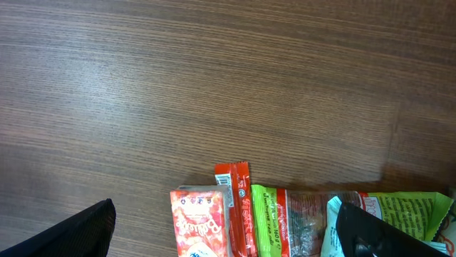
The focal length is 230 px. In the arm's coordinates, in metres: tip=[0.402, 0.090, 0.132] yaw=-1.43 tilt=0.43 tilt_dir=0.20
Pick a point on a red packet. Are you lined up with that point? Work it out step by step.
Red packet: pixel (231, 172)
Spot straight below the gripper: (230, 162)
Offset right in the picture ≈ 0.002 m
Offset up in the picture ≈ -0.009 m
Picture right, in the arm's axes = (cos(yaw), sin(yaw)) = (cos(-1.43), sin(-1.43)) = (0.140, -0.990)
Picture up, in the arm's axes = (-sin(yaw), cos(yaw)) = (0.990, 0.140)
Move = offset right · picture right + offset up · picture up = 0.002 · (0.140, -0.990) + (-0.009) · (0.990, 0.140) = (-0.009, -0.003) m
Goal = tip + move = (0.402, 0.090) + (-0.009, -0.003) = (0.393, 0.087) m
Distance to move = √((-0.009)² + (-0.003)²) = 0.009 m
Lined up (within 0.02 m)? 0.009 < 0.02, so yes
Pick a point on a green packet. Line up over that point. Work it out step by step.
Green packet: pixel (288, 210)
Spot straight below the gripper: (230, 162)
Offset right in the picture ≈ 0.056 m
Offset up in the picture ≈ -0.041 m
Picture right, in the arm's axes = (cos(yaw), sin(yaw)) = (cos(-1.43), sin(-1.43)) = (0.140, -0.990)
Picture up, in the arm's axes = (-sin(yaw), cos(yaw)) = (0.990, 0.140)
Move = offset right · picture right + offset up · picture up = 0.056 · (0.140, -0.990) + (-0.041) · (0.990, 0.140) = (-0.033, -0.061) m
Goal = tip + move = (0.402, 0.090) + (-0.033, -0.061) = (0.369, 0.029) m
Distance to move = √((-0.033)² + (-0.061)²) = 0.069 m
Lined up before moving (within 0.02 m)? 0.069 ≥ 0.02, so no
